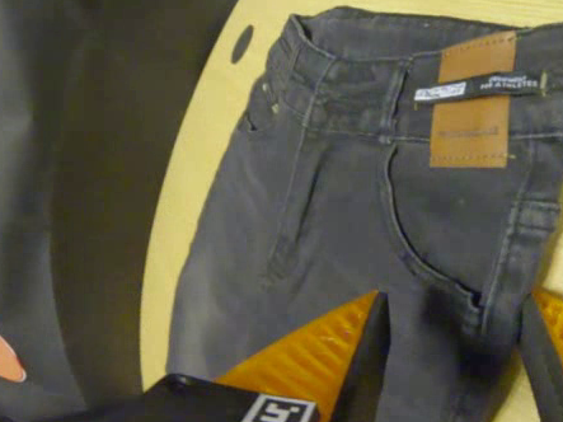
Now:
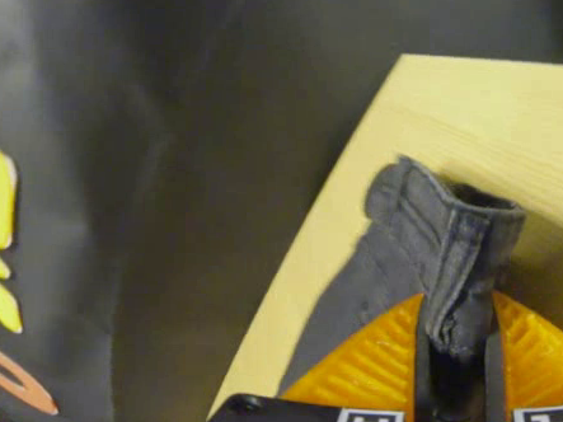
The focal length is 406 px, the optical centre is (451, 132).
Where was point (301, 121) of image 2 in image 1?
[188, 19]
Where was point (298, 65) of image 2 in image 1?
out of view
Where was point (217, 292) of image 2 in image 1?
[133, 170]
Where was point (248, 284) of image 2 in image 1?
[155, 158]
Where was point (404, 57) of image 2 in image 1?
out of view
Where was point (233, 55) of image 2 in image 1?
out of view
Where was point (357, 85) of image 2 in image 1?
out of view
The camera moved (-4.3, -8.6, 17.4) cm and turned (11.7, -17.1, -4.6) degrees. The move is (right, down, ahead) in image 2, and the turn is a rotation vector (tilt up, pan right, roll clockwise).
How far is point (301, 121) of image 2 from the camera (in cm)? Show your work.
Same point in image 1: (188, 19)
Lens distortion: too large to triangulate
Estimated depth ~ 43.3 cm
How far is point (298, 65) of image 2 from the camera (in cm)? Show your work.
Same point in image 1: out of view, so can't triangulate
Estimated depth ~ 41.6 cm
